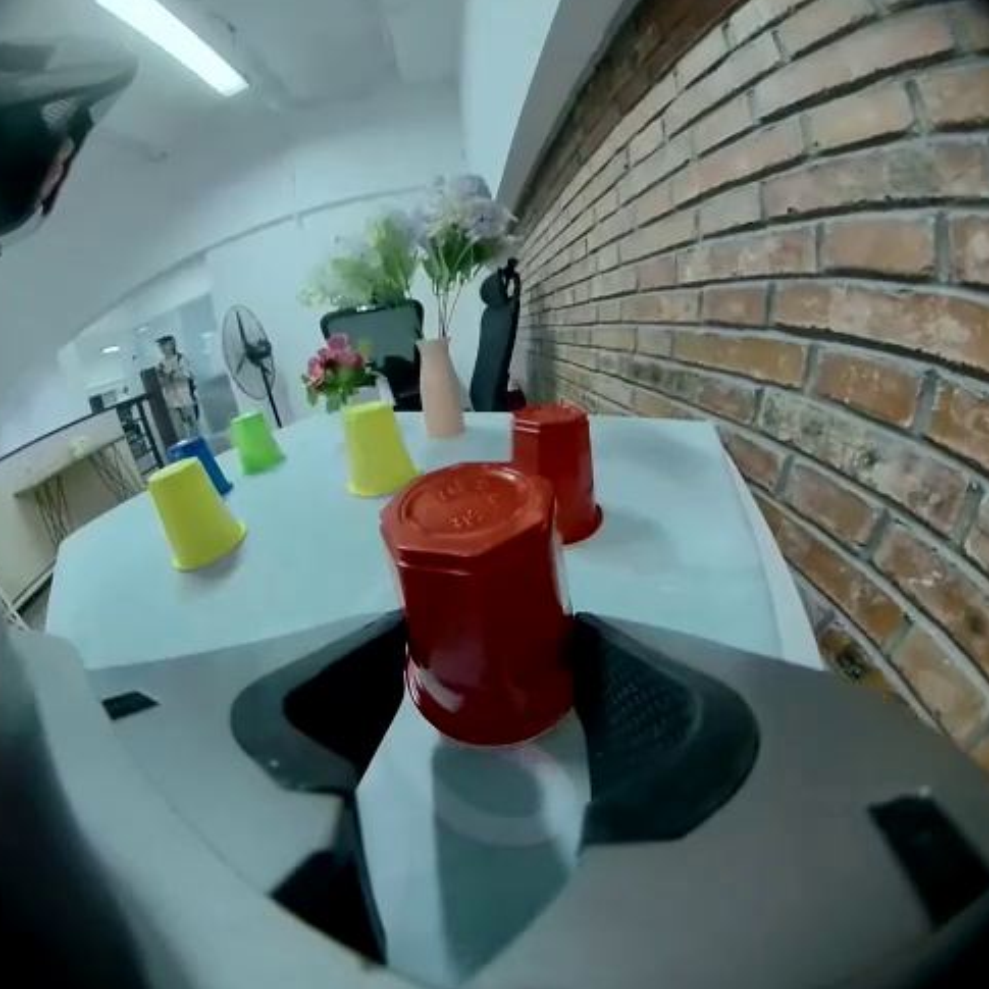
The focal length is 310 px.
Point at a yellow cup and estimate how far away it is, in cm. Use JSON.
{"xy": [380, 461], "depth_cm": 27.5}
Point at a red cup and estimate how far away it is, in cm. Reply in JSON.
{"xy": [472, 531], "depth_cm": 7.1}
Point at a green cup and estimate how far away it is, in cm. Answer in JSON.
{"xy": [253, 441], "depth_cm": 36.8}
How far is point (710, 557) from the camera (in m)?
0.157
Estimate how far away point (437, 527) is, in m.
0.074
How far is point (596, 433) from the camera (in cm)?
36.6
